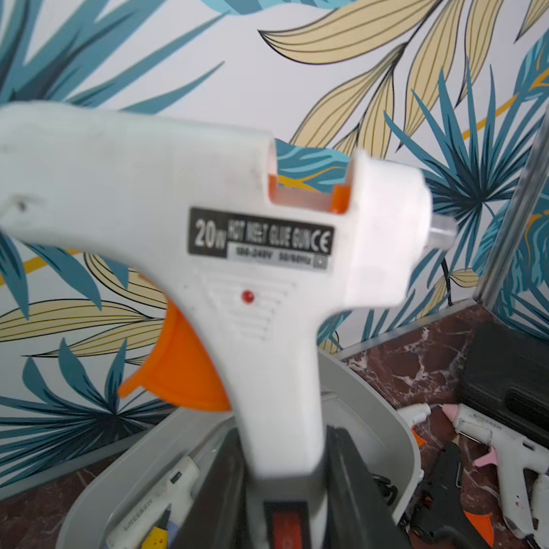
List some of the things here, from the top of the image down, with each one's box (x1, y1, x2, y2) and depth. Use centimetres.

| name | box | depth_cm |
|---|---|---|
| gray plastic bin | [56, 353, 421, 549] | 55.2 |
| black glue gun | [411, 442, 494, 549] | 47.3 |

